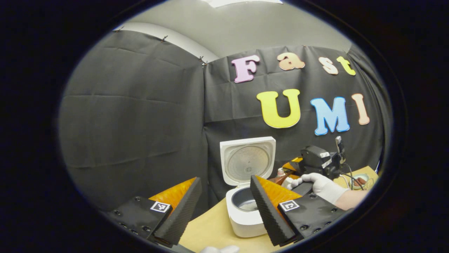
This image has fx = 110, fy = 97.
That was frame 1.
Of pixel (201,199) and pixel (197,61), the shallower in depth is pixel (201,199).
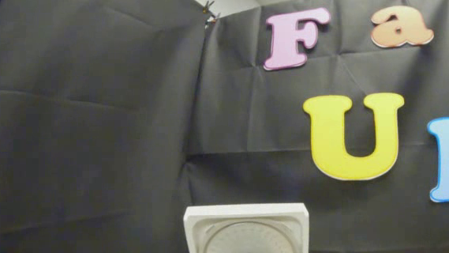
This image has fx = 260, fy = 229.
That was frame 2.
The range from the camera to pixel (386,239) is 63 centimeters.
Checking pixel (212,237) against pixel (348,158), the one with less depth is pixel (212,237).
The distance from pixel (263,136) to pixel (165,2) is 92 centimeters.
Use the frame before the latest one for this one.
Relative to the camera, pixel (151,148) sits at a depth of 61 centimeters.
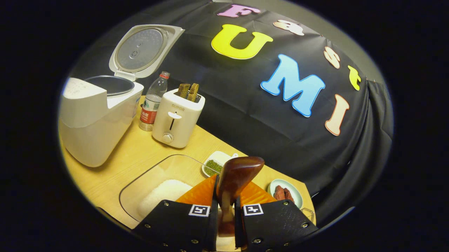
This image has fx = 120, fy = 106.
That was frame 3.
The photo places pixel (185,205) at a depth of 6 centimeters.
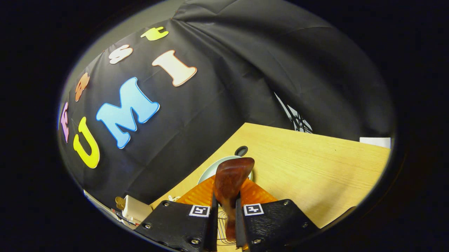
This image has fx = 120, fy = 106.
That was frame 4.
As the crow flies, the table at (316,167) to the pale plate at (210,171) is 31 centimeters.
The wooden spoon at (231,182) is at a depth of 7 centimeters.
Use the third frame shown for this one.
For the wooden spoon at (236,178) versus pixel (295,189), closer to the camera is the wooden spoon at (236,178).
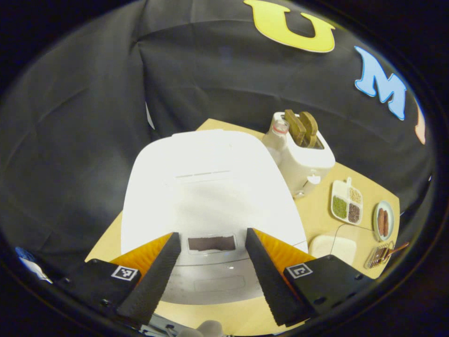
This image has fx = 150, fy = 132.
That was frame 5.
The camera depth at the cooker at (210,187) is 23 centimeters.
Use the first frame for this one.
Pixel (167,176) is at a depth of 67 centimeters.
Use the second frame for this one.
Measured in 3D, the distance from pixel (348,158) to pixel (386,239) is 36 centimeters.
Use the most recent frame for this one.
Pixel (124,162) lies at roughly 69 centimeters from the camera.
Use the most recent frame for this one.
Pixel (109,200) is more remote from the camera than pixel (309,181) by 33 centimeters.
